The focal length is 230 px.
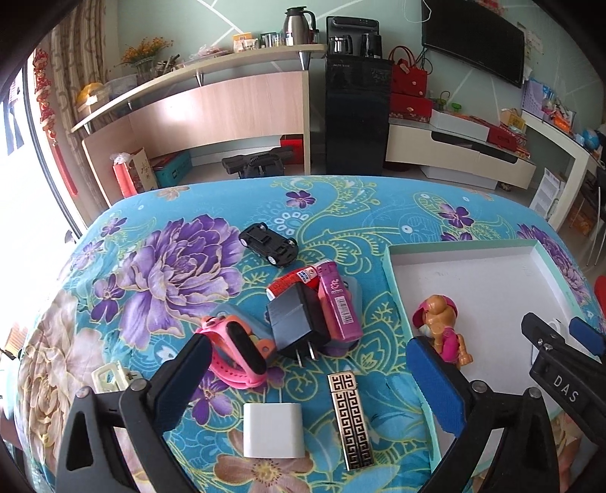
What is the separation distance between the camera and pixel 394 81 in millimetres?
959

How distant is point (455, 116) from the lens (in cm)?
96.9

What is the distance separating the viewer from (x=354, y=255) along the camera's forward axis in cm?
26.5

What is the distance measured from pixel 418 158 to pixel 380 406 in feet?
4.47

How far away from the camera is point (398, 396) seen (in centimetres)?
16.0

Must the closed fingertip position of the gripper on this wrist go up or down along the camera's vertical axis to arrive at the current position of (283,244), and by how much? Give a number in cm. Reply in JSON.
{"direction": "up", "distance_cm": 5.9}

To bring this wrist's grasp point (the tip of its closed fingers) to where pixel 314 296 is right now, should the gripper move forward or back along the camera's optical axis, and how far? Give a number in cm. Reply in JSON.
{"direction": "forward", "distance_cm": 6.8}

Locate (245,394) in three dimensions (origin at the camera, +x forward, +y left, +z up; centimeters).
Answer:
(16.5, 5.1, -10.4)

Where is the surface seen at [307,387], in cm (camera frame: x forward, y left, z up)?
(17.1, 0.0, -9.7)

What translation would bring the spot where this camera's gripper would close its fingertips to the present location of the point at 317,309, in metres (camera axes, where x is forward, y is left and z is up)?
(0.058, -0.009, 0.000)

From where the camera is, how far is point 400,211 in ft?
1.02

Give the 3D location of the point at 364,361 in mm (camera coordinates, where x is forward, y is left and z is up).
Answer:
(185, -50, -81)

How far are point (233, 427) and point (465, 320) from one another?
23.8 cm

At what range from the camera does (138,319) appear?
0.688ft

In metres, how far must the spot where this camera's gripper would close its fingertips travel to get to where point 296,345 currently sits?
0.04

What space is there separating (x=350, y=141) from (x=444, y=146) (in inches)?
22.56

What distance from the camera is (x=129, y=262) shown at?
0.860ft

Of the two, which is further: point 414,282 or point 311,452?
point 414,282

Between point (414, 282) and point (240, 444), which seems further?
point (414, 282)

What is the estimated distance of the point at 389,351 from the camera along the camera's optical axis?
7.40 inches

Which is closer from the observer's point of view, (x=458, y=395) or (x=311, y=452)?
(x=458, y=395)

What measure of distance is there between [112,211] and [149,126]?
1.23 meters

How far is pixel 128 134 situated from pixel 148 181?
1.443 feet

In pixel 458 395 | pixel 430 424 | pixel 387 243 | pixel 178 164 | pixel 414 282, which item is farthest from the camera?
pixel 178 164

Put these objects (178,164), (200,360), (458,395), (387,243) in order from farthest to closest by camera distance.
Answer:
(178,164) → (387,243) → (200,360) → (458,395)

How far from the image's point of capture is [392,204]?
0.32 m

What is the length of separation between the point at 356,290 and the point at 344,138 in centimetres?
111.6
